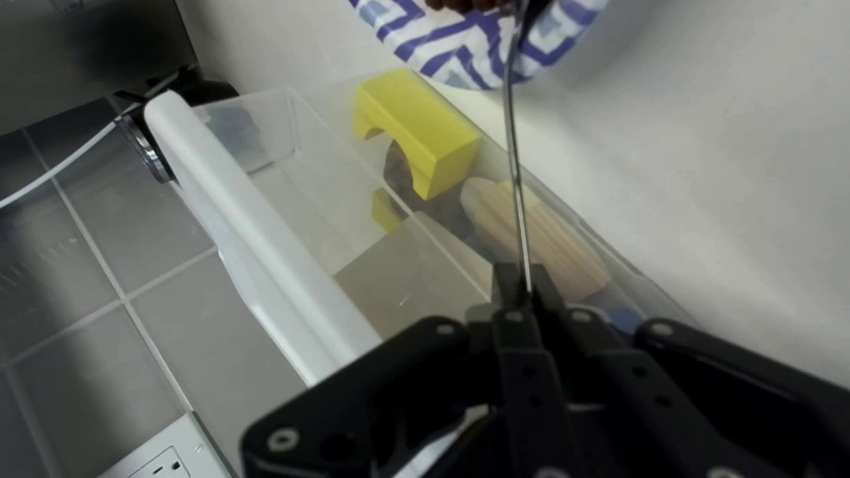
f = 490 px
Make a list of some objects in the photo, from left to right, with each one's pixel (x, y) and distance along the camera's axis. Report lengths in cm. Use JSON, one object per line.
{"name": "yellow arch block", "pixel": [440, 147], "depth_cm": 21.7}
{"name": "blue patterned paper plate", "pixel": [469, 50], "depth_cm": 16.9}

